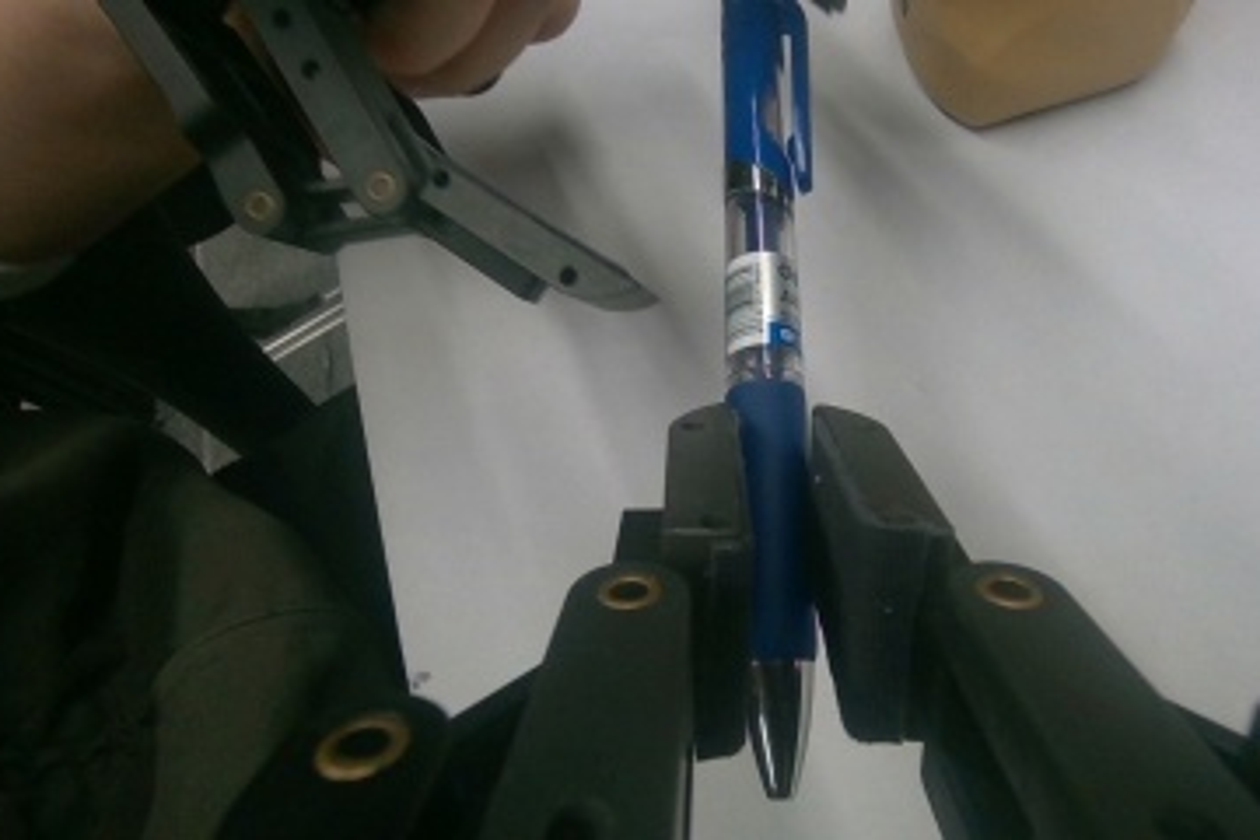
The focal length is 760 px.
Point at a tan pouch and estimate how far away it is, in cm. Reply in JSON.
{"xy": [1006, 57], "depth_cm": 18.0}
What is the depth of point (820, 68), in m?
0.23
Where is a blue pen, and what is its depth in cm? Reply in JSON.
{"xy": [768, 453], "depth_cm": 9.0}
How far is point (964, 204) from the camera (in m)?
0.20
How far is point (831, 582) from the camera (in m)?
0.08
